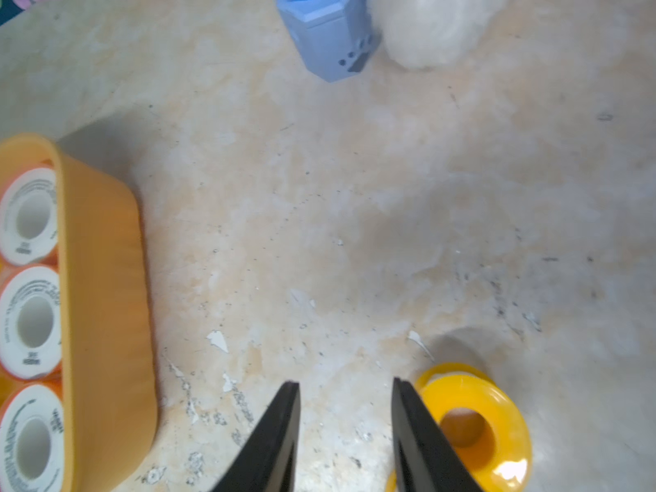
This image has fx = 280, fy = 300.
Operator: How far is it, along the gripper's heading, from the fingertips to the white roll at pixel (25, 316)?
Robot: 8.1 cm
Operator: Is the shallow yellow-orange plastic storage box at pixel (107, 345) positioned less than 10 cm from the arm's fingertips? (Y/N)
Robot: N
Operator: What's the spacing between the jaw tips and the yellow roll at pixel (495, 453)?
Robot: 9.5 cm
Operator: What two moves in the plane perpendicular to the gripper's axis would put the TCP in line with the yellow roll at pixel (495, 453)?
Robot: Right by 7.6 cm, then down by 5.6 cm
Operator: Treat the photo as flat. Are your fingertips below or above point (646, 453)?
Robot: Above
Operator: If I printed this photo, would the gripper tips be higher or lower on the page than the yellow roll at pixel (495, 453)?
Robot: Higher
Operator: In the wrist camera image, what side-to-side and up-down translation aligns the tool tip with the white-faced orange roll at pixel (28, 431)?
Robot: Left by 19.0 cm, then down by 8.6 cm
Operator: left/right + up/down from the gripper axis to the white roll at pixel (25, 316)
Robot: Left by 21.1 cm, then down by 3.9 cm
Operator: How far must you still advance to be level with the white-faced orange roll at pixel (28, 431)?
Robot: 3.9 cm
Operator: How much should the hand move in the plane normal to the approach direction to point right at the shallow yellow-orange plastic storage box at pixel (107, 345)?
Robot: Left by 14.3 cm, then down by 4.5 cm
